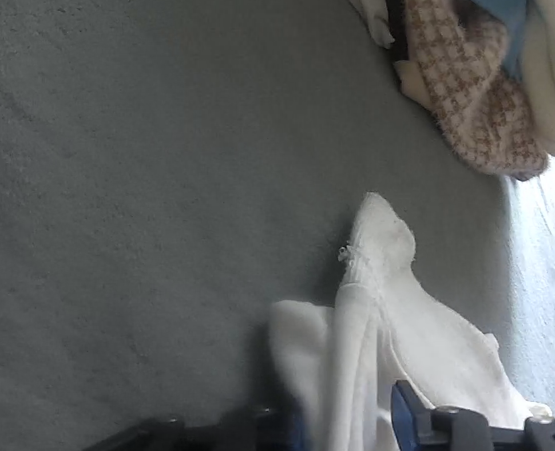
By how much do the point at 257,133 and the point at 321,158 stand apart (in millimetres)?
38

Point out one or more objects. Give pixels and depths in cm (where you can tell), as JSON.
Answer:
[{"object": "white garment", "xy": [394, 335]}, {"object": "grey-blue bed cover", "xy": [91, 186], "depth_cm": 11.5}]

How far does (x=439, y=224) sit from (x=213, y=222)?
0.175m

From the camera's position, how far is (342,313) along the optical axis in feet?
0.443

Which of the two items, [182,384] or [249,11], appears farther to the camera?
[249,11]

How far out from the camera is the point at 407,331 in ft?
0.568

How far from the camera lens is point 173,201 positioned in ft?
0.437

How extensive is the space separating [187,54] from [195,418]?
0.126 metres

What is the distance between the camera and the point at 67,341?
0.324 ft

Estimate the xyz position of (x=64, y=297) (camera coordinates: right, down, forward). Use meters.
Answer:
(-0.057, 0.017, 0.101)

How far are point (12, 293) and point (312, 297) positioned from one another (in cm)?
11.0

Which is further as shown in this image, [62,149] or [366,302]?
[366,302]

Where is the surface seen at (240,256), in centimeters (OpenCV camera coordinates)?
(-1.3, 1.0, 14.6)

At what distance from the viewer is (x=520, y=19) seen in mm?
259

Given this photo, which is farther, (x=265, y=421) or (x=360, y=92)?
(x=360, y=92)

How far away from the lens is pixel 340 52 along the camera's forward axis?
0.227 metres

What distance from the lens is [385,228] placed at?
17.8cm

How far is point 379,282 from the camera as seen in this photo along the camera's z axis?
0.160m
